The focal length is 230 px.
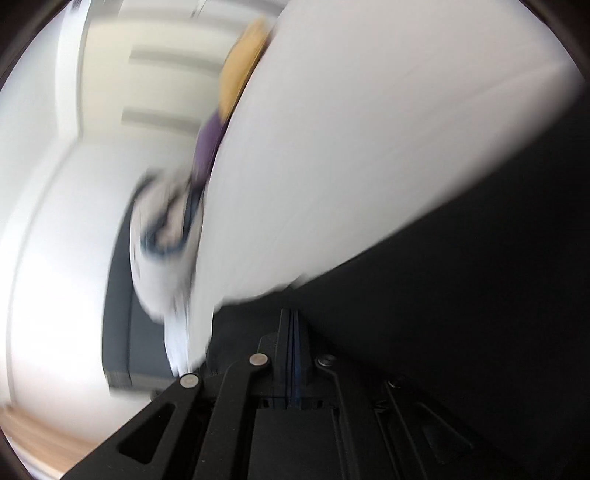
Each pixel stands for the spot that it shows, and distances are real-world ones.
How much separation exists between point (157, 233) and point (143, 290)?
0.888ft

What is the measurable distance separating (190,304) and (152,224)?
1.341ft

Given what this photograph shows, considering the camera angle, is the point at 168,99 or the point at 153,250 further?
the point at 168,99

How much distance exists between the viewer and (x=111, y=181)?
1657 mm

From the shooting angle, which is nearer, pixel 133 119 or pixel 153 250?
pixel 153 250

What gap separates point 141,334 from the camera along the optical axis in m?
1.239

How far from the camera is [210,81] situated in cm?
157.6

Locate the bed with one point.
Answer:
(368,147)

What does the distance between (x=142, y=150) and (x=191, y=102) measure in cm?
85.9

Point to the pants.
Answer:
(460,303)

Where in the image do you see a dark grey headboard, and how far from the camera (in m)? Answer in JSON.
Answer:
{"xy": [117, 313], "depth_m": 1.217}

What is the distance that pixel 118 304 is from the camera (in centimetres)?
124.8

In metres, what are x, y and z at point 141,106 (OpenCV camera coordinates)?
(-1.658, -1.602, 1.611)

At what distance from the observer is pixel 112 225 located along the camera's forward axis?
151.6 cm

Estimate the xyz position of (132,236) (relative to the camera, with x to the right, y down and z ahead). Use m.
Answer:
(-0.773, -0.091, 0.865)

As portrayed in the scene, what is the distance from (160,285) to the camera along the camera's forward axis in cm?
79.4

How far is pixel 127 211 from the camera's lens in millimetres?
1572

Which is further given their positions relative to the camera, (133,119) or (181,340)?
(133,119)

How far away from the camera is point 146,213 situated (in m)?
0.853

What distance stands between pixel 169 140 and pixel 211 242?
2.391m
